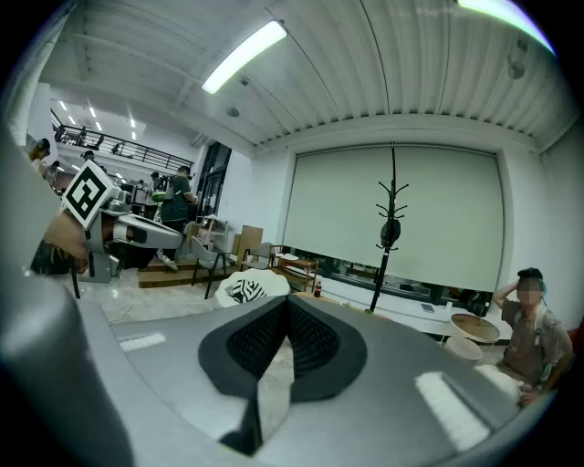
| estimated depth of the surface at (182, 137) (meters) | 5.22 |
| spatial distance the surface at (245, 247) to the surface at (182, 137) (meters) | 7.15 |
| the surface at (228, 144) depth from viewpoint (meters) | 2.43 |
| closest between the surface at (324, 192) and the surface at (208, 176) | surface at (324, 192) |
| the surface at (245, 247) depth (from camera) (meters) | 2.72 |
